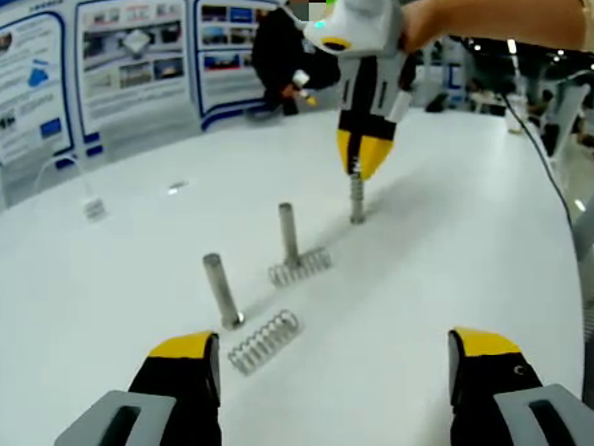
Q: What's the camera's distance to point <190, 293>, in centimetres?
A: About 22.5 cm.
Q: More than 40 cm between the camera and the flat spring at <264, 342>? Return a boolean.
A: False
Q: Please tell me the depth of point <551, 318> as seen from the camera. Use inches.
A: About 5.4 in.
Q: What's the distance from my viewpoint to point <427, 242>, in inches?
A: About 10.1 in.
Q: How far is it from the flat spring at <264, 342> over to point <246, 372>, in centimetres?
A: About 2.5 cm.
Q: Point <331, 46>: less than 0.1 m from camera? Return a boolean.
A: False
